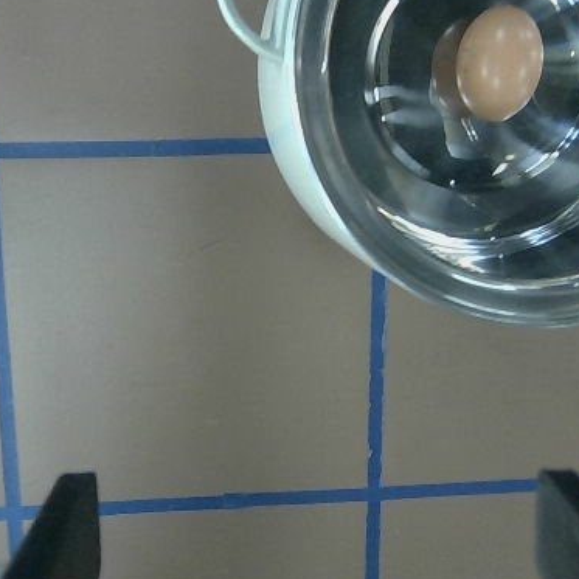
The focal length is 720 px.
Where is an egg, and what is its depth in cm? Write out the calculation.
Position in the image: (499, 53)
Edge pixels: (499, 6), (499, 121)
Apparent span = 121 - 6 = 115 px
Real span: about 5.9 cm
Depth = focal length * real span / apparent span = 720 * 5.9 / 115 = 36.9 cm
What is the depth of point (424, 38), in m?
0.403
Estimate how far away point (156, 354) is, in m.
0.459
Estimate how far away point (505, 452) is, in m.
0.491
